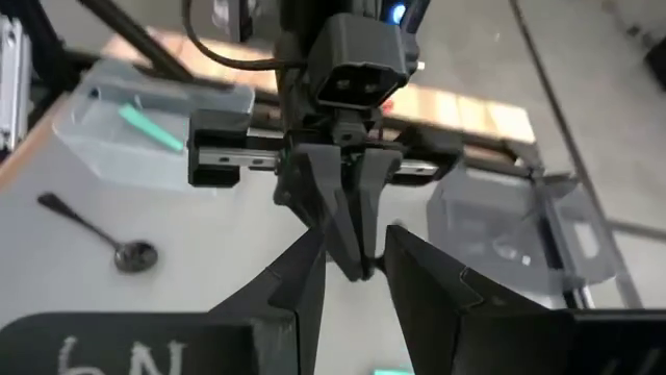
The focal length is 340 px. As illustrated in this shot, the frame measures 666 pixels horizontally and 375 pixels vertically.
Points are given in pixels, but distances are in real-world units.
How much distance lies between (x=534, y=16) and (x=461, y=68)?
1282 mm

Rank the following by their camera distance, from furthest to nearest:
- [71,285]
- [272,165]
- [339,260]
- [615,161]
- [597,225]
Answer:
[615,161]
[597,225]
[71,285]
[272,165]
[339,260]

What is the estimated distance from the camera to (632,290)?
1.429m

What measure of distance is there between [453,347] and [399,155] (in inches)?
6.26

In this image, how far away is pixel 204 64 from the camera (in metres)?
0.573

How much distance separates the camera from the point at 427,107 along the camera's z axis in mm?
597

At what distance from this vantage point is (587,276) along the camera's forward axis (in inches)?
14.69

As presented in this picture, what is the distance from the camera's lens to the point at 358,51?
7.04 inches

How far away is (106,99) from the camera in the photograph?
0.434 meters

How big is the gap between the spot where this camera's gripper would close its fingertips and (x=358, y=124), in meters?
0.124

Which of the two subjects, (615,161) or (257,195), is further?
(615,161)

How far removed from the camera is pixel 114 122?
0.458 m

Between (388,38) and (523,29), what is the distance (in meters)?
3.081

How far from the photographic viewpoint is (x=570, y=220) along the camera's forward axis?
0.448 m

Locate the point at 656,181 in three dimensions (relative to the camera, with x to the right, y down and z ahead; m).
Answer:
(1.820, -0.020, 1.871)

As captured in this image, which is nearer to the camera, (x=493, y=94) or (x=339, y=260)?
(x=339, y=260)

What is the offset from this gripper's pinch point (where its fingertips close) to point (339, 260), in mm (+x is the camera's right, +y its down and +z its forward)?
(-6, 24, 82)

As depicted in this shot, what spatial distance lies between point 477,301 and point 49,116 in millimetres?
576

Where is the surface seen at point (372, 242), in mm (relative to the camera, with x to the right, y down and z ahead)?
(23, 32, 191)

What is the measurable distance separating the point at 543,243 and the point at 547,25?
305.1cm

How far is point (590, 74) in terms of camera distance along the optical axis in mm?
2421

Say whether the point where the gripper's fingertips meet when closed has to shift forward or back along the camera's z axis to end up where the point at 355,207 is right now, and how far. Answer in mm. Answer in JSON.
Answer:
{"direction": "forward", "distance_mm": 95}

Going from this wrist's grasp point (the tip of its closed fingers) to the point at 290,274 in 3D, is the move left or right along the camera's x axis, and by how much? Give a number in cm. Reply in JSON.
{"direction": "left", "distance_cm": 1.9}

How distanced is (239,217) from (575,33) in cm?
341.3

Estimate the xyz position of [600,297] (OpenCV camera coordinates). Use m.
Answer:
(0.351, 0.145, 0.434)

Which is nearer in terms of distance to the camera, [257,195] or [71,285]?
[71,285]

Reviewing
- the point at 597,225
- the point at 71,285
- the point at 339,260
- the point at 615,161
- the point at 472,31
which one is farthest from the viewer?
the point at 472,31
